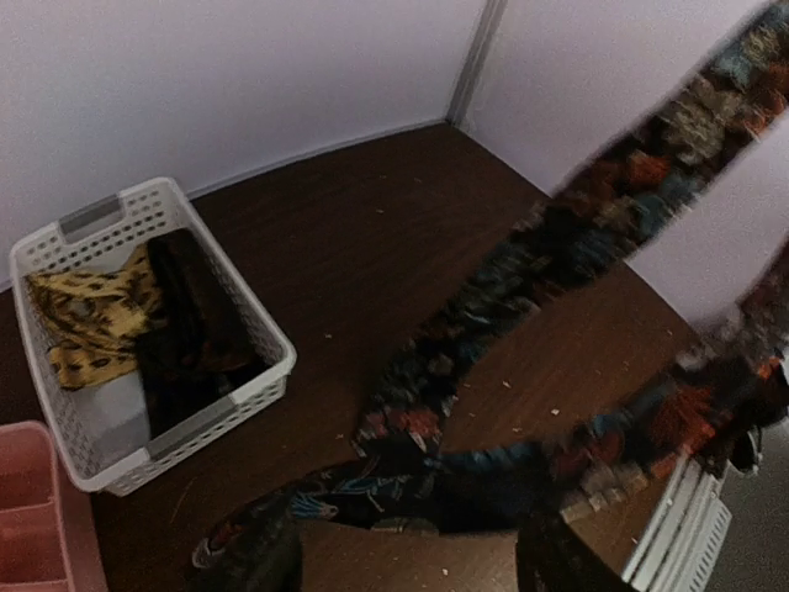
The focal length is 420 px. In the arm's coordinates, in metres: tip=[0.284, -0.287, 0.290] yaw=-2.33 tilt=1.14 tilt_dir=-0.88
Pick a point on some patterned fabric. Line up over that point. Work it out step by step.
Patterned fabric: at (94, 311)
Going straight down, the gripper lands at: (328, 574)
Offset right in the image: about -0.269 m
Offset up in the image: about 0.194 m
Image right, in the arm's axes = (cos(yaw), sin(yaw)) = (cos(-2.33), sin(-2.33)) = (-0.688, -0.725)
Image up, in the arm's axes = (-sin(yaw), cos(yaw)) = (0.725, -0.688)
Move = offset right * image right + offset up * image up = -0.269 * (-0.688, -0.725) + 0.194 * (0.725, -0.688) = (0.326, 0.062) m
New position = tip + move = (0.284, -0.287) + (0.326, 0.062) = (0.610, -0.225) m
Length of the move = sqrt(0.326^2 + 0.062^2) = 0.332 m
Lined up to begin with (within 0.02 m)? 0.332 >= 0.02, so no
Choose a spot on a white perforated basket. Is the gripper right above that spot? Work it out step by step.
White perforated basket: at (100, 424)
Going straight down, the gripper lands at: (328, 574)
Offset right in the image: about -0.235 m
Offset up in the image: about 0.094 m
Image right, in the arm's axes = (cos(yaw), sin(yaw)) = (cos(-2.33), sin(-2.33)) = (-0.688, -0.725)
Image up, in the arm's axes = (-sin(yaw), cos(yaw)) = (0.725, -0.688)
Move = offset right * image right + offset up * image up = -0.235 * (-0.688, -0.725) + 0.094 * (0.725, -0.688) = (0.230, 0.106) m
New position = tip + move = (0.284, -0.287) + (0.230, 0.106) = (0.514, -0.181) m
Length of the move = sqrt(0.230^2 + 0.106^2) = 0.253 m
Lined up (within 0.02 m)? 0.253 >= 0.02, so no
